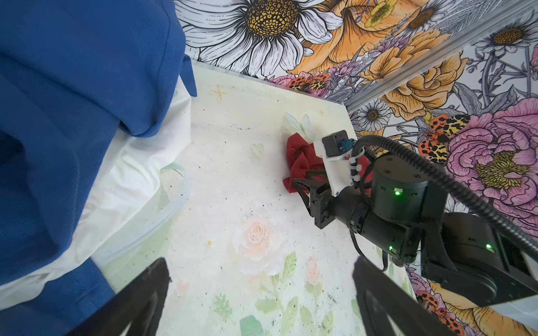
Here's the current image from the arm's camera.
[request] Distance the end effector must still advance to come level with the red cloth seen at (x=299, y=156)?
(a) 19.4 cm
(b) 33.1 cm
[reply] (b) 33.1 cm
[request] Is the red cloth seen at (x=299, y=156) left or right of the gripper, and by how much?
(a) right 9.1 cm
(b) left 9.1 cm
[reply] (a) right 9.1 cm
